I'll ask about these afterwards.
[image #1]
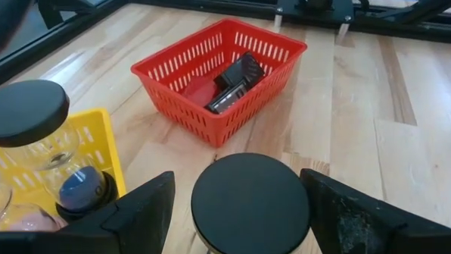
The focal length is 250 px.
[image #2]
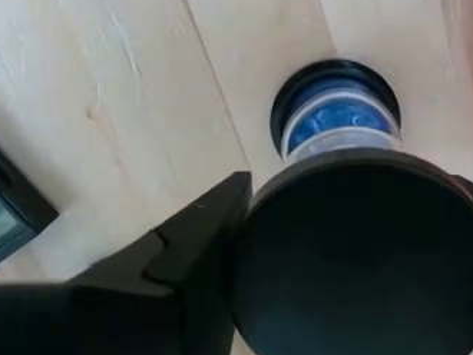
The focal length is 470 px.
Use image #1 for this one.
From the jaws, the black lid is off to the left as seen in the photo.
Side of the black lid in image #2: right.
